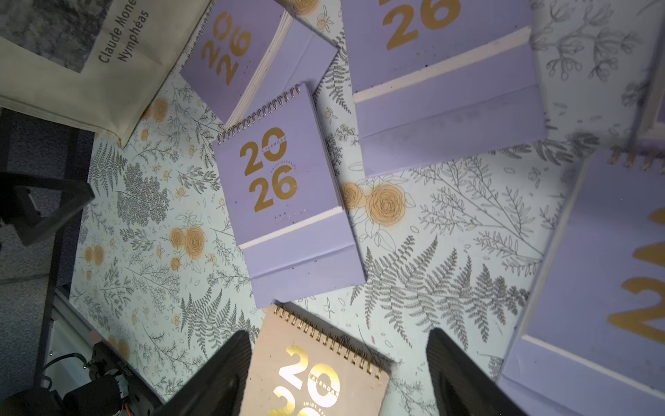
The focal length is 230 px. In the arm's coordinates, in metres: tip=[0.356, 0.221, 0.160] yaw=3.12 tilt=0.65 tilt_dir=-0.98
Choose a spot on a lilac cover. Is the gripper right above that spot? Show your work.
Lilac cover: at (486, 20)
Spot straight below the gripper: (397, 273)
Offset right in the image ≈ 0.078 m
Offset up in the image ≈ 0.205 m
Image right, in the arm's axes = (cos(yaw), sin(yaw)) = (cos(3.12), sin(3.12)) = (-1.000, 0.022)
Image up, in the arm's axes = (-sin(yaw), cos(yaw)) = (-0.022, -1.000)
Move = offset right × image right + offset up × image up = 0.078 × (-1.000, 0.022) + 0.205 × (-0.022, -1.000) = (-0.083, -0.203) m
New position = tip + move = (0.356, 0.221) + (-0.083, -0.203) = (0.273, 0.018) m
Length of the move = √((-0.083)² + (-0.203)²) = 0.219 m
Lined up (within 0.02 m)? 0.219 ≥ 0.02, so no
